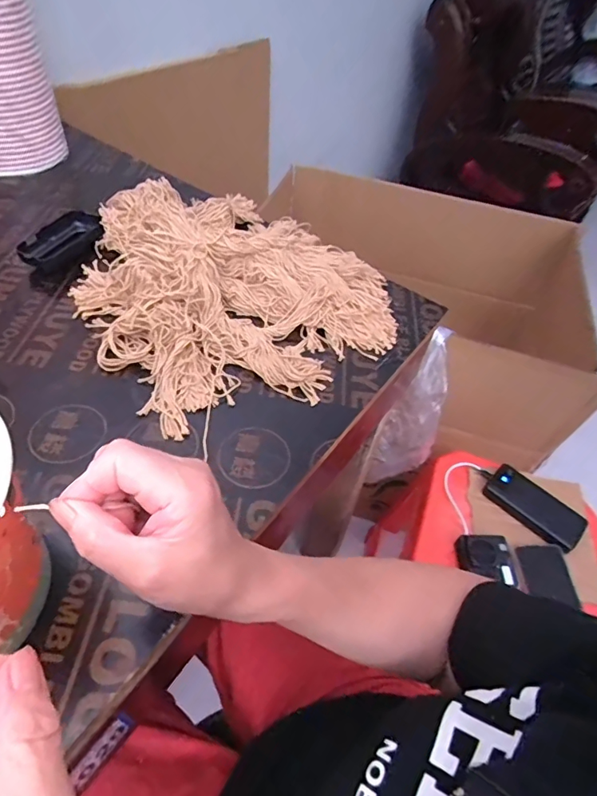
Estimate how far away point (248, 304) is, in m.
0.50
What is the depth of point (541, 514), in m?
0.77
